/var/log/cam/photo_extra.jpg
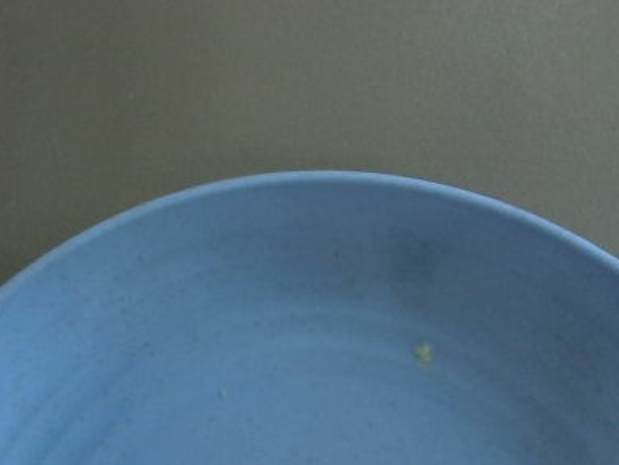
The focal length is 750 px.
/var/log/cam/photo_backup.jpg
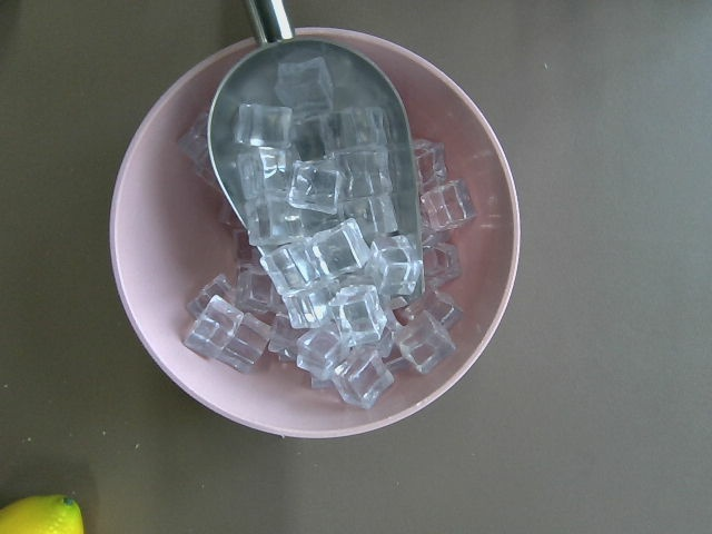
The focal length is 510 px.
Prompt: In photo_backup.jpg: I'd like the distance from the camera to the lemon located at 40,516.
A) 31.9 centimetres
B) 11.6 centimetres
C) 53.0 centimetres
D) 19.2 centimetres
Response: A)

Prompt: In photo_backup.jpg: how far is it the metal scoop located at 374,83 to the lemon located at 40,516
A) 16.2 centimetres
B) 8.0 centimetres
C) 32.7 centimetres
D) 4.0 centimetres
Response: C)

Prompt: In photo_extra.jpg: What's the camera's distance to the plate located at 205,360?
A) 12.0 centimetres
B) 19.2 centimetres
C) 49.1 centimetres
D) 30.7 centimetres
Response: B)

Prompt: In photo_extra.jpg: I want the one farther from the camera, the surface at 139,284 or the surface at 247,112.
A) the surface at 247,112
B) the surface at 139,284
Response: A)

